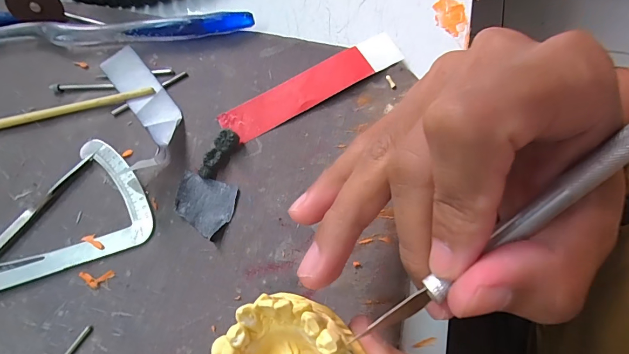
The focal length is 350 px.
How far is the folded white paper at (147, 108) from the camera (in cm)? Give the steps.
Endpoints: (113, 54), (173, 136)
True size ~ 5.3 cm
Size in the image = sqrt((173 - 113)**2 + (136 - 54)**2) = 102 px
Depth = focal length * true size / size in the image = 350 * 5.3 / 102 = 18.2 cm
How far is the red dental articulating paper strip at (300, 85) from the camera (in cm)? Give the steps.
Endpoints: (230, 130), (394, 44)
True size ~ 10.0 cm
Size in the image = sqrt((394 - 230)**2 + (130 - 44)**2) = 185 px
Depth = focal length * true size / size in the image = 350 * 10.0 / 185 = 18.9 cm
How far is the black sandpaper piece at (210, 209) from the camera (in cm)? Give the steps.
Endpoints: (175, 196), (233, 215)
True size ~ 2.9 cm
Size in the image = sqrt((233 - 175)**2 + (215 - 196)**2) = 61 px
Depth = focal length * true size / size in the image = 350 * 2.9 / 61 = 16.6 cm
